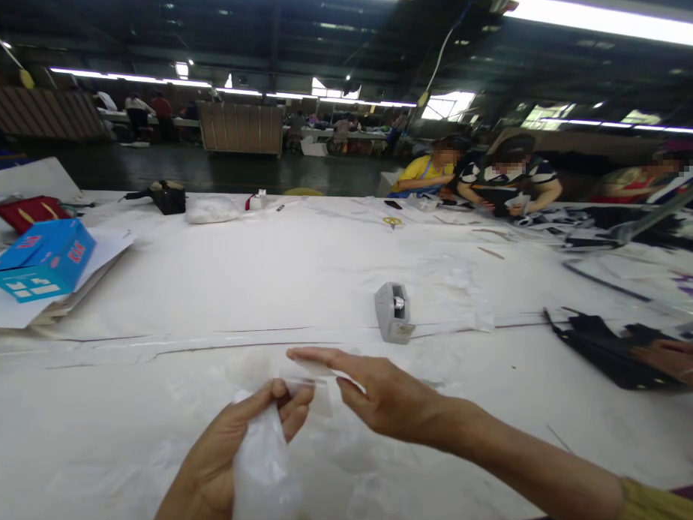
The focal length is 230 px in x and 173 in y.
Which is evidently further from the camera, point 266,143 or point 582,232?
point 266,143

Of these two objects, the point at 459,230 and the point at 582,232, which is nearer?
the point at 459,230

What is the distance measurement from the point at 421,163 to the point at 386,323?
1644 millimetres

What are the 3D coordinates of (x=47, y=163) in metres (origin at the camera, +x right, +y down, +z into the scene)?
(-1.322, -0.572, 0.730)

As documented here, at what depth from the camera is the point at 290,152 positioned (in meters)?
5.507

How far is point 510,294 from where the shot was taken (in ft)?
3.281

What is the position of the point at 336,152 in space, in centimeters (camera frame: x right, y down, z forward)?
(-33.2, -442.2, 695.7)

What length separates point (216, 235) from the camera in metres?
0.978

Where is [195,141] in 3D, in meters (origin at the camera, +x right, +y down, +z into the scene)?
(-4.600, -4.899, 6.010)

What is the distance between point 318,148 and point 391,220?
221.72 inches

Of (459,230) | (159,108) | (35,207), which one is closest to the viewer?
(35,207)

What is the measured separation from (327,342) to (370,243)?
2.158ft

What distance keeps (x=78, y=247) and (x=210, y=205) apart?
1.842ft

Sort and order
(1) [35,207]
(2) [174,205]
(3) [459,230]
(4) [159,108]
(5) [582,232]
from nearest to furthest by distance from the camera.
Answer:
1. (1) [35,207]
2. (2) [174,205]
3. (3) [459,230]
4. (5) [582,232]
5. (4) [159,108]

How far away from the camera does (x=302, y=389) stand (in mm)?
240

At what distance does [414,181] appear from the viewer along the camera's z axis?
1.798m

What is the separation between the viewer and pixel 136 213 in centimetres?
100.6

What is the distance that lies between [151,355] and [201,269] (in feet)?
1.214

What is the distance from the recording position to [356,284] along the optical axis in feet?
2.827

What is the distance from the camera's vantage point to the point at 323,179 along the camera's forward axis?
193.31 inches

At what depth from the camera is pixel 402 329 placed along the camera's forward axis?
665 millimetres

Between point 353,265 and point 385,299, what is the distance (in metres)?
0.264

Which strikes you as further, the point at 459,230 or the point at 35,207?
the point at 459,230
